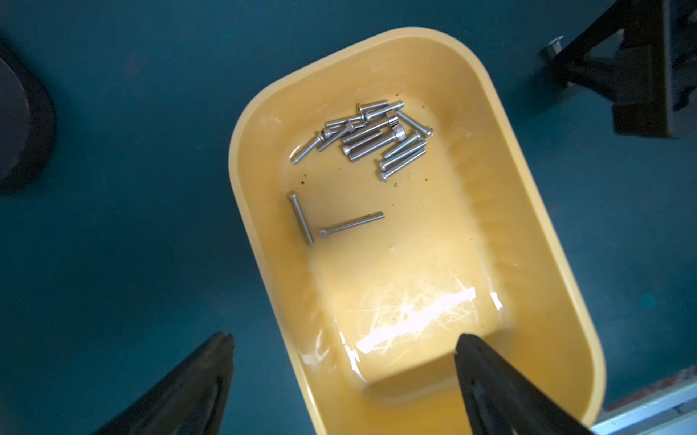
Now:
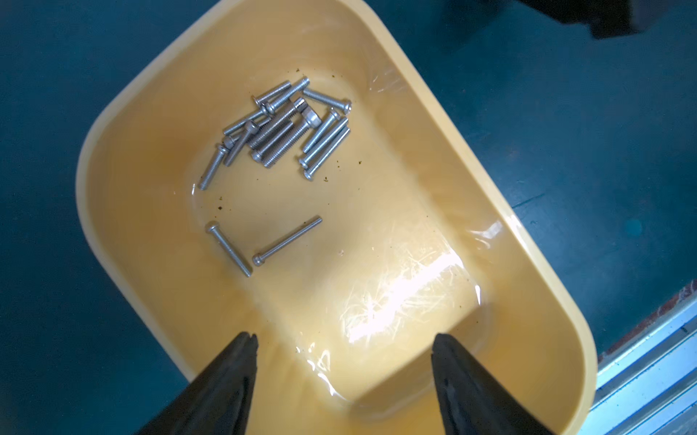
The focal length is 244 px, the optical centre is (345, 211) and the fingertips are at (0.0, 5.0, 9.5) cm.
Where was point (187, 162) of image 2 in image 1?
[290, 139]
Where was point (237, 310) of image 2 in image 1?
[298, 268]
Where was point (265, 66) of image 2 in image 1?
[374, 85]
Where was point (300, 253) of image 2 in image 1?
[358, 238]
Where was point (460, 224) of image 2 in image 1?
[501, 252]
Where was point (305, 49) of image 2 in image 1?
[406, 81]
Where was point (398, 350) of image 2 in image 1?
[419, 348]
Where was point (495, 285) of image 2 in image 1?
[519, 313]
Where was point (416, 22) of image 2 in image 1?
[499, 85]
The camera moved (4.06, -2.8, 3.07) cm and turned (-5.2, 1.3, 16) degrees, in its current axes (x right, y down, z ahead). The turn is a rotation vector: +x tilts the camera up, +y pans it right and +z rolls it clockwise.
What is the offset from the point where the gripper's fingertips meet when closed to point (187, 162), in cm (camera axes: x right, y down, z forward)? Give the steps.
Match in image 1: (290, 139)
Lens distortion: small
With the camera's turn undone = (290, 139) rotated by (5.2, -1.3, -16) degrees = (261, 134)
Parallax in x = 261 − 187 = 74 px
Pixels from centre = 261 − 345 = -84 px
Depth = (focal length × move right − pixels from centre × move ahead) ÷ parallax = (244 × 4.06 − (-84) × 3.07) ÷ 74 = (990.64 − (-257.88)) ÷ 74 = 1248.52 ÷ 74 = 16.9 cm
Right of the camera ≈ -10.9 cm
Down from the camera ≈ -3.2 cm
Offset = (right, down, depth) − fingertips = (-10.9, -3.2, 16.9) − (0.0, 5.0, 9.5) = (-10.9, -8.2, 7.4) cm
Would closing now pinch that exact spot? no
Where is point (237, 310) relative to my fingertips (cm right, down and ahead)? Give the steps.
Match in image 1: (298, 268)
Lens distortion: small
With the camera's turn undone = (298, 268) rotated by (5.2, -1.3, -16) degrees = (308, 257)
Parallax in x = 308 − 237 = 71 px
Pixels from centre = 308 − 345 = -37 px
Depth = (focal length × move right − pixels from centre × move ahead) ÷ parallax = (244 × 4.06 − (-37) × 3.07) ÷ 71 = (990.64 − (-113.59)) ÷ 71 = 1104.23 ÷ 71 = 15.6 cm
Right of the camera ≈ -6.8 cm
Down from the camera ≈ 5.9 cm
Offset = (right, down, depth) − fingertips = (-6.8, 5.9, 15.6) − (0.0, 5.0, 9.5) = (-6.8, 0.9, 6.1) cm
Would closing now pinch that exact spot? no
